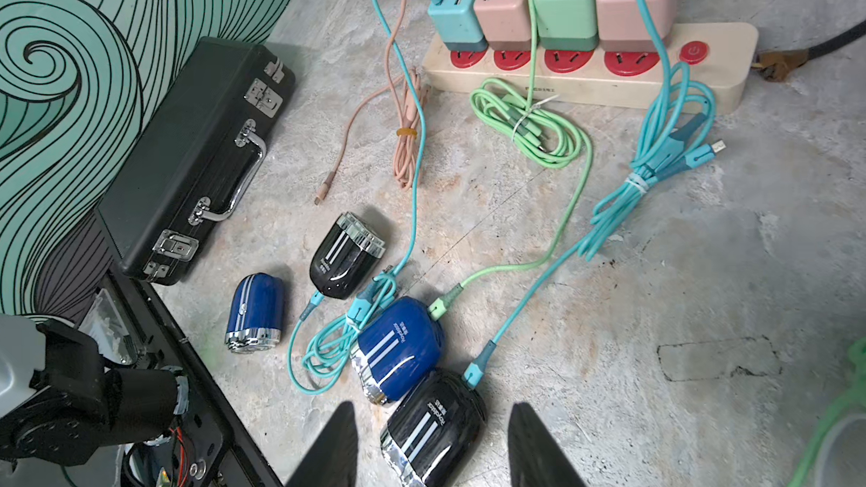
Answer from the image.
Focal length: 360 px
From the camera's view, is it false that the pink adapter seen at column 620, row 25 is to the right of the gripper?
A: yes B: no
B
If the gripper moves right in the camera's view, relative to the pink adapter seen at column 620, row 25 is it heading away from it or toward it?
A: toward it B: away from it
A
